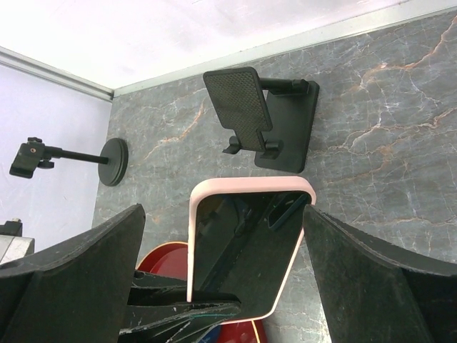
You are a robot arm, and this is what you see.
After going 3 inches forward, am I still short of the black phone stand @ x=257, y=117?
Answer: Yes.
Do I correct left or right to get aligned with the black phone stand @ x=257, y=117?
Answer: Right.
